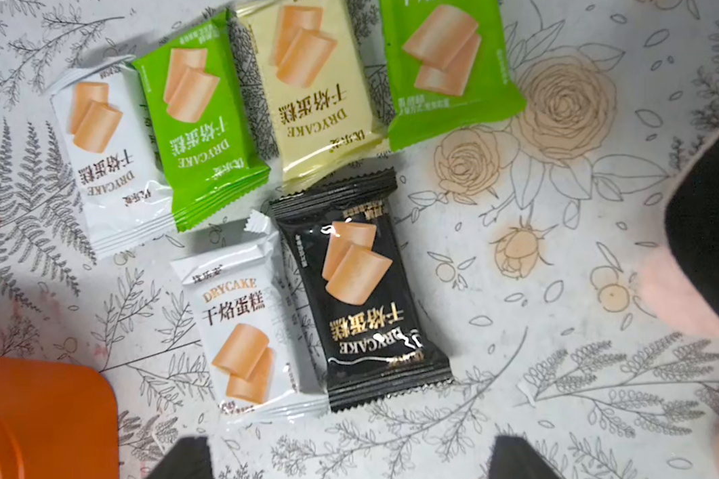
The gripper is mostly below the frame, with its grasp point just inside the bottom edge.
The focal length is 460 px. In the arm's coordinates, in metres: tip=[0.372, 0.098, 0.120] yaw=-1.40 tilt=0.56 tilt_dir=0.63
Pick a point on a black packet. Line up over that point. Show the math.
Black packet: at (381, 358)
Spot straight below the gripper: (412, 347)
Offset right in the image ≈ -0.013 m
Offset up in the image ≈ -0.005 m
Image right, in the arm's axes = (cos(yaw), sin(yaw)) = (cos(-1.40), sin(-1.40)) = (0.170, -0.985)
Image up, in the arm's axes = (-sin(yaw), cos(yaw)) = (0.985, 0.170)
Move = offset right × image right + offset up × image up = -0.013 × (0.170, -0.985) + (-0.005) × (0.985, 0.170) = (-0.007, 0.012) m
New position = tip + move = (0.372, 0.098) + (-0.007, 0.012) = (0.365, 0.110) m
Length of the move = √((-0.007)² + 0.012²) = 0.014 m
Lined up already (within 0.02 m)? 0.014 < 0.02, so yes
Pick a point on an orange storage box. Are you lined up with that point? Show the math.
Orange storage box: at (19, 412)
Spot straight below the gripper: (412, 347)
Offset right in the image ≈ -0.167 m
Offset up in the image ≈ -0.031 m
Image right, in the arm's axes = (cos(yaw), sin(yaw)) = (cos(-1.40), sin(-1.40)) = (0.170, -0.985)
Image up, in the arm's axes = (-sin(yaw), cos(yaw)) = (0.985, 0.170)
Move = offset right × image right + offset up × image up = -0.167 × (0.170, -0.985) + (-0.031) × (0.985, 0.170) = (-0.059, 0.159) m
New position = tip + move = (0.372, 0.098) + (-0.059, 0.159) = (0.313, 0.257) m
Length of the move = √((-0.059)² + 0.159²) = 0.170 m
Lined up (within 0.02 m)? 0.170 ≥ 0.02, so no
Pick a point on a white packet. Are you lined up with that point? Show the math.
White packet: at (259, 361)
Spot straight below the gripper: (412, 347)
Offset right in the image ≈ -0.068 m
Offset up in the image ≈ -0.011 m
Image right, in the arm's axes = (cos(yaw), sin(yaw)) = (cos(-1.40), sin(-1.40)) = (0.170, -0.985)
Image up, in the arm's axes = (-sin(yaw), cos(yaw)) = (0.985, 0.170)
Move = offset right × image right + offset up × image up = -0.068 × (0.170, -0.985) + (-0.011) × (0.985, 0.170) = (-0.022, 0.065) m
New position = tip + move = (0.372, 0.098) + (-0.022, 0.065) = (0.350, 0.163) m
Length of the move = √((-0.022)² + 0.065²) = 0.069 m
Lined up (within 0.02 m)? 0.069 ≥ 0.02, so no
